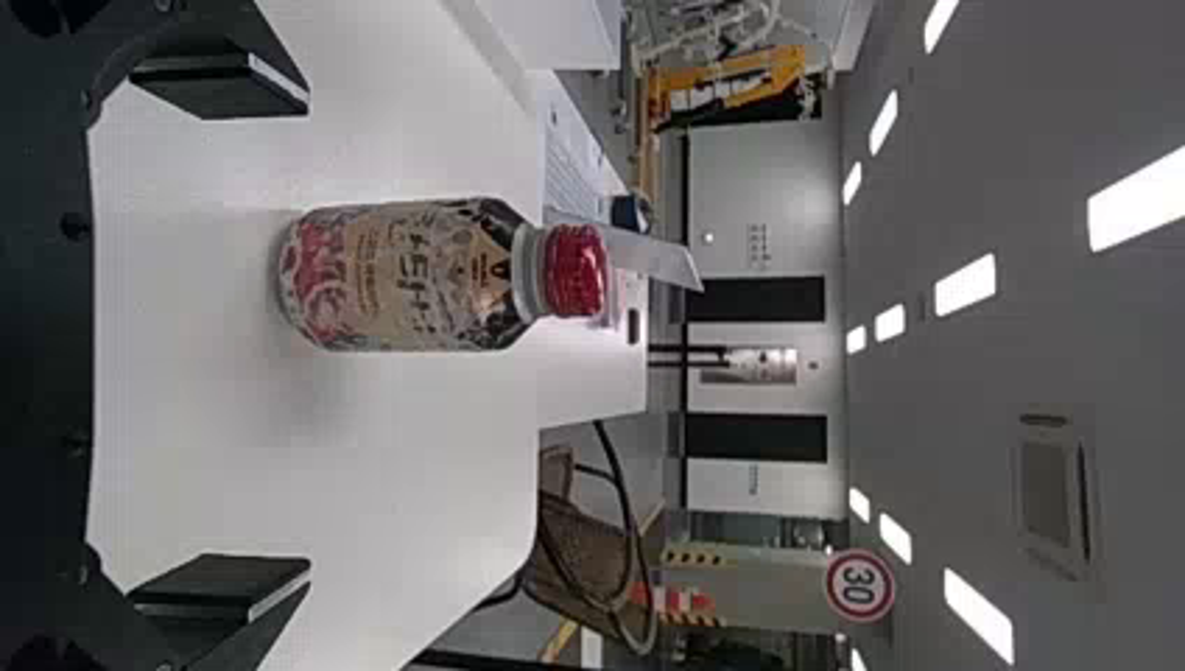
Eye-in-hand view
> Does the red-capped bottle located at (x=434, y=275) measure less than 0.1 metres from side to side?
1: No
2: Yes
2: Yes
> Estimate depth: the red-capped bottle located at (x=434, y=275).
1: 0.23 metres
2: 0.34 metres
1: 0.23 metres
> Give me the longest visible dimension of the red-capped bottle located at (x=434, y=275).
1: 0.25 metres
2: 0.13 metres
2: 0.13 metres
